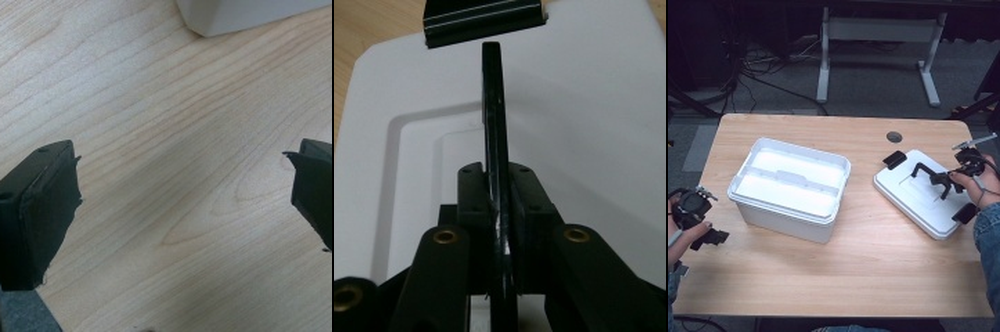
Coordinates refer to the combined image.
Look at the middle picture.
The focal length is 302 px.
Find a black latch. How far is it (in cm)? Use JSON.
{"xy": [482, 21], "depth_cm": 16.5}
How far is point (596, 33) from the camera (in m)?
0.151
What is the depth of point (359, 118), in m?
0.174
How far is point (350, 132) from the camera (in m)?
0.173
